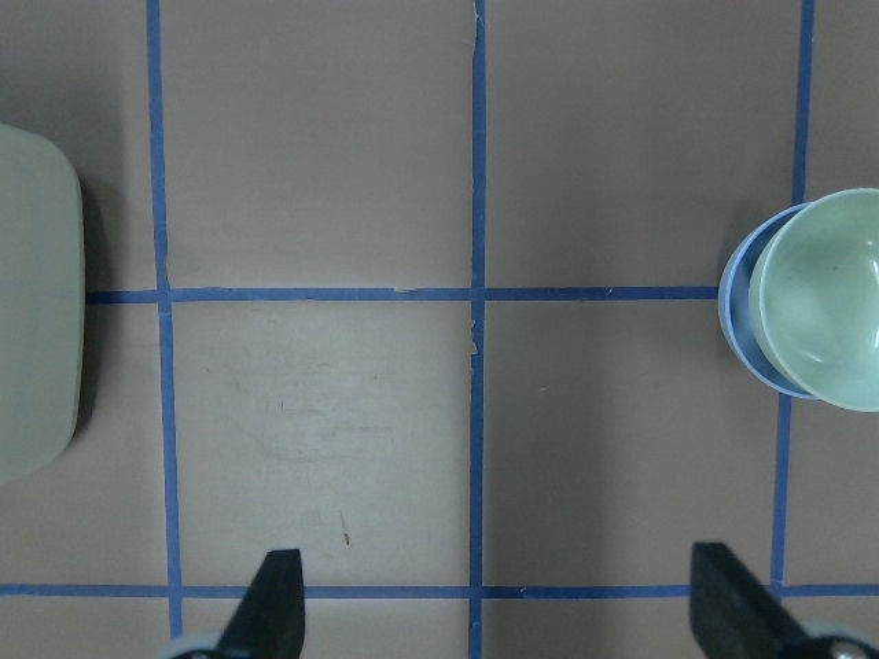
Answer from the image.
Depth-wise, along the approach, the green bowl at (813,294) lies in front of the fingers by 0.326 metres.
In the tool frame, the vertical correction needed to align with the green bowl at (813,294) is 0.049 metres up.
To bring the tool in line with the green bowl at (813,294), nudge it right.
